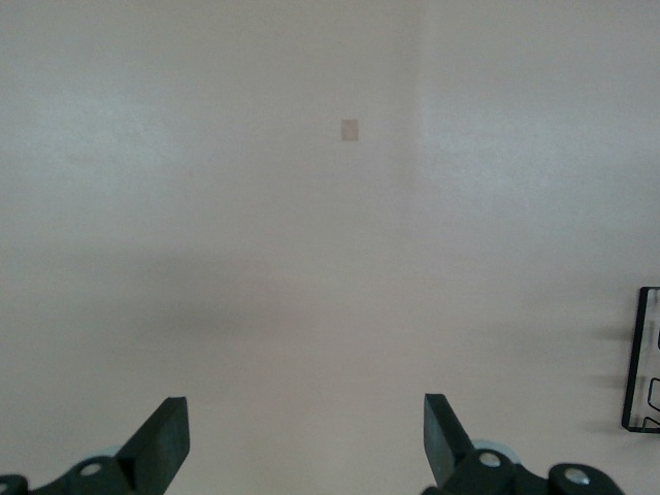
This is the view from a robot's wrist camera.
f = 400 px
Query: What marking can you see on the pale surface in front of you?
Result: There is a small, plain beige rectangular patch on it.
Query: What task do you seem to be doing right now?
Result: No clear task can be made out, as my gripper is just facing a mostly bare, pale surface with nothing in its grasp.
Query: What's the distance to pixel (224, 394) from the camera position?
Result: 24.1 in
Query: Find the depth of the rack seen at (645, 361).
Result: 23.6 in
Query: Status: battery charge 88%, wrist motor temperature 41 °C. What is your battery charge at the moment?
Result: My battery charge is at 88%.
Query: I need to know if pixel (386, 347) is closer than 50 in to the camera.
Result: yes
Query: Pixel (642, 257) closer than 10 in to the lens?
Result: no
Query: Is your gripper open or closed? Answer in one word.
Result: Open
